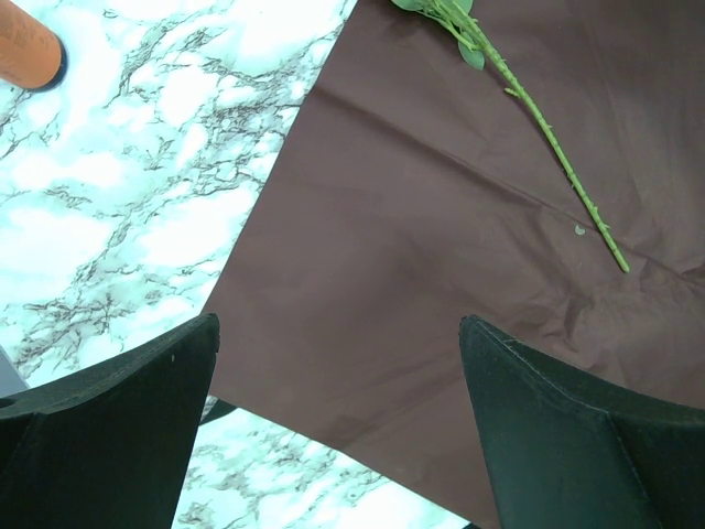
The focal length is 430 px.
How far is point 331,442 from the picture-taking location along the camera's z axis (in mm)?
381

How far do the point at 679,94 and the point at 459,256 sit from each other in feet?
0.76

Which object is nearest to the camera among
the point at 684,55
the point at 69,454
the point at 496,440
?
the point at 69,454

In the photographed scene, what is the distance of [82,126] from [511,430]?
0.42m

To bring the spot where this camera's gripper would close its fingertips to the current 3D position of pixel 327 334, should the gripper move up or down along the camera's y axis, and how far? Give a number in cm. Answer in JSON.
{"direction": "down", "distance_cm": 3.8}

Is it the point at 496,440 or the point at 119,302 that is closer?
the point at 496,440

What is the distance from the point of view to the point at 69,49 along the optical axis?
37.2cm

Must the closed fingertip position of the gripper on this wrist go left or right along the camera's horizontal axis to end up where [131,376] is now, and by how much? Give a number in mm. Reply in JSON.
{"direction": "left", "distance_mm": 42}

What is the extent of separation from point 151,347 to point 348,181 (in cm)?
28.1

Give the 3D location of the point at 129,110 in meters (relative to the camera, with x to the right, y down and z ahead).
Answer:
(-0.197, -0.139, 0.373)

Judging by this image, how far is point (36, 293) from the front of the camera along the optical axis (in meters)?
0.38

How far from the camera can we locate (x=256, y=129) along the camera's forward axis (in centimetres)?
37.2

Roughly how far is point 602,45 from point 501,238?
18.5 centimetres

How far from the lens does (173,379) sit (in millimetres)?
114

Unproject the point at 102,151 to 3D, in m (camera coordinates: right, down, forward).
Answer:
(-0.222, -0.104, 0.375)

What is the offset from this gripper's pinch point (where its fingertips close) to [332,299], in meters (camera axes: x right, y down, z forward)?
(-0.014, 0.007, 0.226)

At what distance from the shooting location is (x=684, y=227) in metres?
0.37

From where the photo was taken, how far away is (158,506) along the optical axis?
0.345ft

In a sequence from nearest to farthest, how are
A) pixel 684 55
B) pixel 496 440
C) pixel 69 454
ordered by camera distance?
pixel 69 454, pixel 496 440, pixel 684 55

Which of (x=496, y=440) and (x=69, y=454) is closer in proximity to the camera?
(x=69, y=454)

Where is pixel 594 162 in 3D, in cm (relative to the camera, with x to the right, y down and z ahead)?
(20.5, -9.2, 36.7)

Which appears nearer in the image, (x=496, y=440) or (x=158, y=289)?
(x=496, y=440)

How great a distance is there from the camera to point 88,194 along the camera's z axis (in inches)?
14.83

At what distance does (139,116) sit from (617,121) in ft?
1.36

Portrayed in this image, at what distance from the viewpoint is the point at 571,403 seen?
7.5 centimetres

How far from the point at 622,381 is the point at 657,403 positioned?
35.4cm

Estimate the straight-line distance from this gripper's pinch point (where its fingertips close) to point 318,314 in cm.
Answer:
22.9
